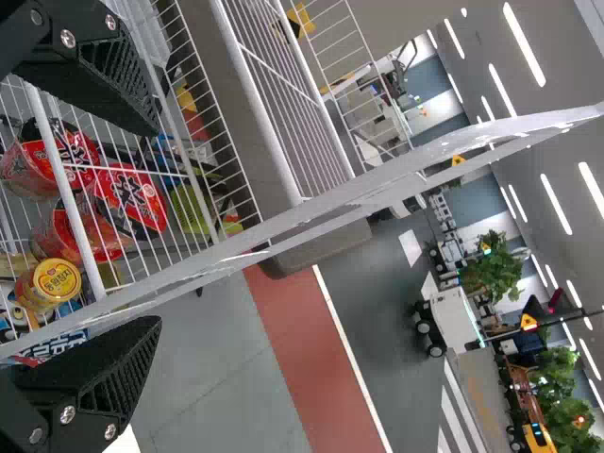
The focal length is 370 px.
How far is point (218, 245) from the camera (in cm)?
36.0
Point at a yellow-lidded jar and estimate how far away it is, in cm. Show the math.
Location: (42, 288)
Edges: (36, 266), (58, 305)
Size in pixels = √((58 - 36)² + (305 - 266)²) = 45 px
Real size ≈ 7.2 cm
Distance from the camera = focal length × real size / size in pixels = 370 × 7.2 / 45 = 59.2 cm
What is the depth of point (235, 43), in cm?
35.1
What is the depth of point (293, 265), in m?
0.68
